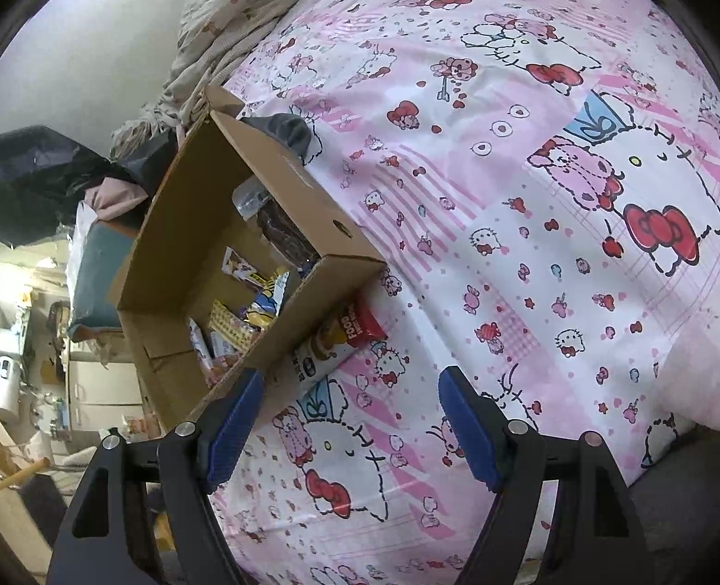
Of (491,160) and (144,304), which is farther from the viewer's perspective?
(144,304)

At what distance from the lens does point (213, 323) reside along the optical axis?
0.953ft

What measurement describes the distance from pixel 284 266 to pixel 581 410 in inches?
10.07

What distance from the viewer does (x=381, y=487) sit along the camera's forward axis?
0.606ft

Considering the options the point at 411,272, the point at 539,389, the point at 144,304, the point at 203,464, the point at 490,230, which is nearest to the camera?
the point at 203,464

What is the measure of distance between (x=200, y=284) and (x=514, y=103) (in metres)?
0.39

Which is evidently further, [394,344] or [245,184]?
[245,184]

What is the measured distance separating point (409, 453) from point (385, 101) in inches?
11.78

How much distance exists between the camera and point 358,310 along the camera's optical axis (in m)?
0.22

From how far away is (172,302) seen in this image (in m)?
0.34

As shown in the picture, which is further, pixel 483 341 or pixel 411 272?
pixel 411 272

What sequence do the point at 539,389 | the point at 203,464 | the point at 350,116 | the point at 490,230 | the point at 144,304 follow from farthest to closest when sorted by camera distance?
the point at 144,304, the point at 350,116, the point at 490,230, the point at 539,389, the point at 203,464

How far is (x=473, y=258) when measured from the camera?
0.17 meters

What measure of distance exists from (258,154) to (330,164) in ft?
0.33

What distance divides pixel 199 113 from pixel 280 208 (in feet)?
2.68

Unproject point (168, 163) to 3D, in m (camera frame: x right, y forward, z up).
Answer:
(-0.626, 0.713, 0.428)

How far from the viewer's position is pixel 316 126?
10.99 inches

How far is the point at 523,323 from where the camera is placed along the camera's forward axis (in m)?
0.15

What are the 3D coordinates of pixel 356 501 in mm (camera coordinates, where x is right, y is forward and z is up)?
(-2, 193, -176)

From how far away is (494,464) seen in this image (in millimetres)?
61

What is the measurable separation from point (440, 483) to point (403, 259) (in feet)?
0.54

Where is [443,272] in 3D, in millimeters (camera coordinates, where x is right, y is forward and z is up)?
(56, 184, 13)

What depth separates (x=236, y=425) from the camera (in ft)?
0.26
